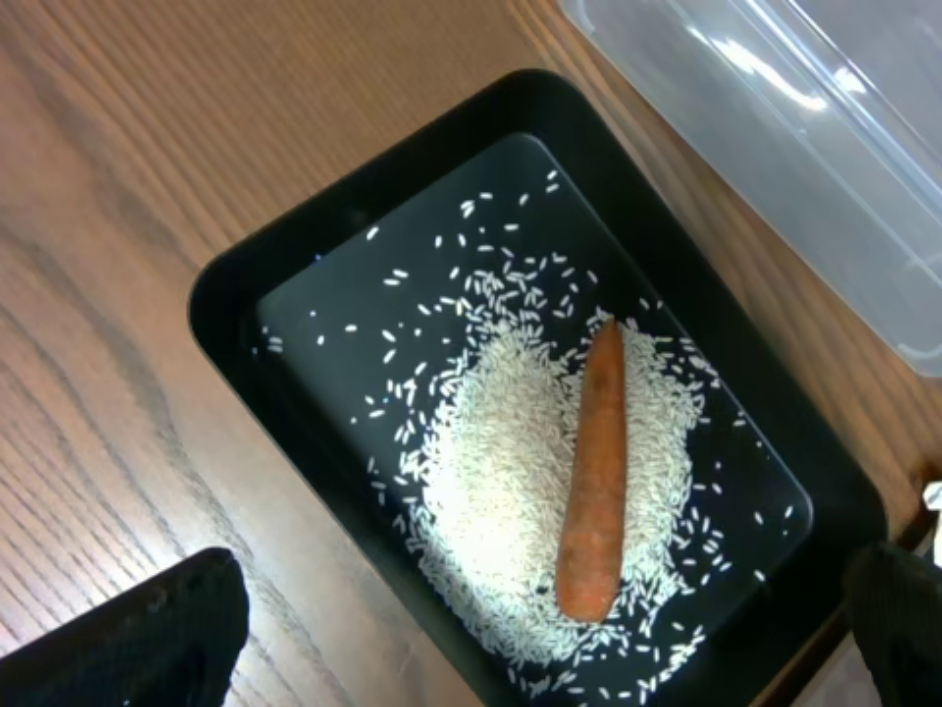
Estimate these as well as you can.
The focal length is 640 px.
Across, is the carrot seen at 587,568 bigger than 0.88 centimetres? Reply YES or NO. YES
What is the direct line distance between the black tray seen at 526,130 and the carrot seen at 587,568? 20.1 centimetres
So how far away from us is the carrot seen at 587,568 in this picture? 26.2 centimetres
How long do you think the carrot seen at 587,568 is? 12.9 centimetres
